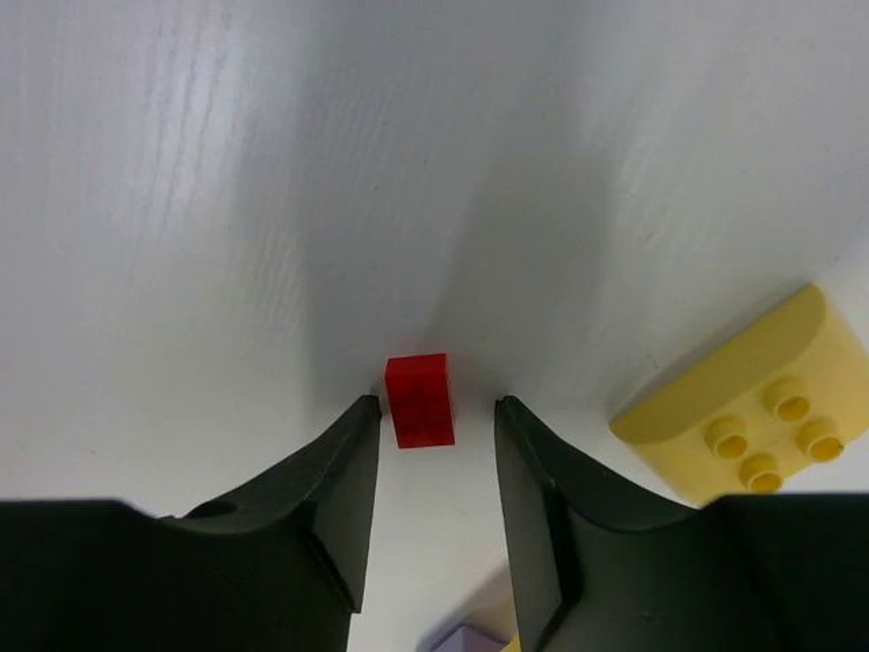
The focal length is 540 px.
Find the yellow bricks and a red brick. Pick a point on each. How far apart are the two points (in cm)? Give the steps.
Yellow bricks: pixel (740, 408), depth ≈ 12.6 cm
Red brick: pixel (420, 400), depth ≈ 14.0 cm
Gap in the image plane ≈ 7.7 cm
Depth gap = 14.0 - 12.6 = 1.4 cm
Distance = √(gap in the image plane² + depth gap²) = √(7.7² + 1.4²) = 7.8 cm
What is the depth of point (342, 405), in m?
0.150
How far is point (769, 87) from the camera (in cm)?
11.2
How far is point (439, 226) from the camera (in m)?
0.127
